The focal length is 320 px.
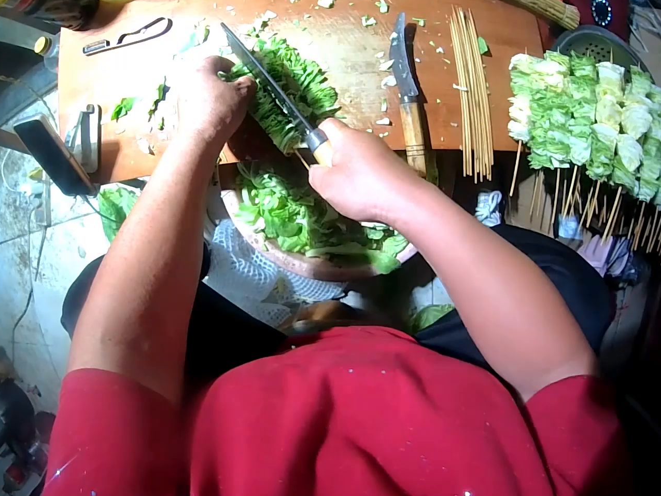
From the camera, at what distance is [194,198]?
0.813 ft

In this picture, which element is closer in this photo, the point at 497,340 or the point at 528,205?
the point at 497,340

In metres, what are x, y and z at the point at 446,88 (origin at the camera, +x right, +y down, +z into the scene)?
(0.157, -0.208, 0.365)

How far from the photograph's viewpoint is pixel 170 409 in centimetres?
18.1

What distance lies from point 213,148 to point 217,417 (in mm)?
222

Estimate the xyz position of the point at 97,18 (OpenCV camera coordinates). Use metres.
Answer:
(-0.355, -0.363, 0.297)

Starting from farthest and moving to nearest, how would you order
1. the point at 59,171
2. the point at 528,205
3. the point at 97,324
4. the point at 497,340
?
the point at 528,205, the point at 59,171, the point at 497,340, the point at 97,324

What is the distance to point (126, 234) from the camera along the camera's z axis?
202 millimetres

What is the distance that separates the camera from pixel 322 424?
179mm

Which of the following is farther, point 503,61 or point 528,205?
point 528,205

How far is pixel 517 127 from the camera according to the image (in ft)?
1.177

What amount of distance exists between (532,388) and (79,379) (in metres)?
0.332

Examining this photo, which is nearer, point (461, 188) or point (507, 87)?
point (507, 87)

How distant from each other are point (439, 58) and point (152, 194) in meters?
0.377

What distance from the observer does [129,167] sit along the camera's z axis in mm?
385

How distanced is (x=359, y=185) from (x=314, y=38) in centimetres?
23.9

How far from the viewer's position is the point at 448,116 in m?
0.377

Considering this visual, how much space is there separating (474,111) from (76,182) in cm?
59.2

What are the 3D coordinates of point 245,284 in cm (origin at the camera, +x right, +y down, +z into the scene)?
(-15.9, 6.9, 58.7)

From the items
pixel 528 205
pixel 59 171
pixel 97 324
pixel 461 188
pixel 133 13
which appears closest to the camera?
pixel 97 324

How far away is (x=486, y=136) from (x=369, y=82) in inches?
6.86

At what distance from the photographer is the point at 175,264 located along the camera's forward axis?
0.217 meters

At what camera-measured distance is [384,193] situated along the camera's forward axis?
0.243m
